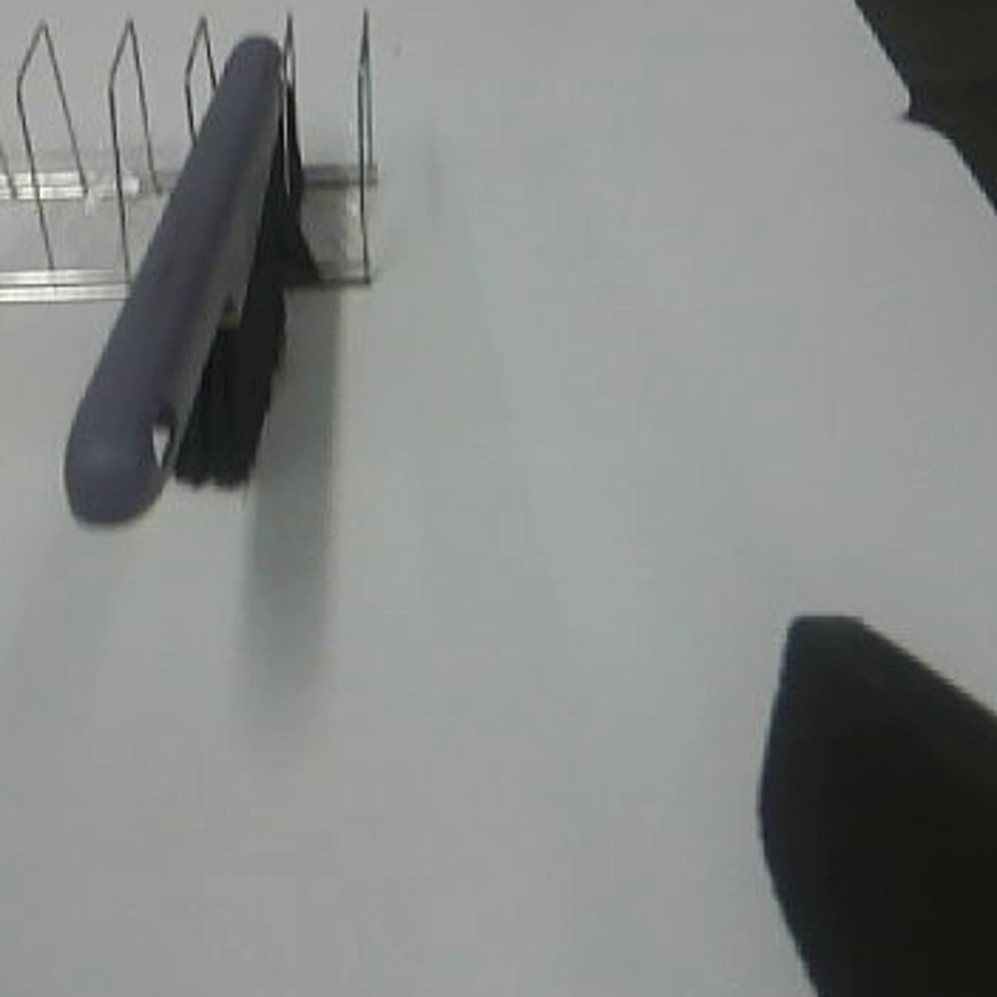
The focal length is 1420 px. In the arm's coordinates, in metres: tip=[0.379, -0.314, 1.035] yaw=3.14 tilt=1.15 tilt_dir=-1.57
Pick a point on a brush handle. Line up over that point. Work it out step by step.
Brush handle: pixel (200, 257)
Going straight down, the gripper lands: below the picture
Offset right in the picture ≈ -0.040 m
Offset up in the picture ≈ 0.307 m
Picture right, in the arm's axes = (cos(yaw), sin(yaw)) = (cos(3.14), sin(3.14)) = (-1.000, 0.002)
Picture up, in the arm's axes = (-sin(yaw), cos(yaw)) = (-0.002, -1.000)
Move = offset right * picture right + offset up * picture up = -0.040 * (-1.000, 0.002) + 0.307 * (-0.002, -1.000) = (0.039, -0.307) m
New position = tip + move = (0.379, -0.314) + (0.039, -0.307) = (0.418, -0.621) m
Distance to move = sqrt(0.039^2 + (-0.307)^2) = 0.309 m
Lined up already (within 0.02 m)? 0.309 >= 0.02, so no
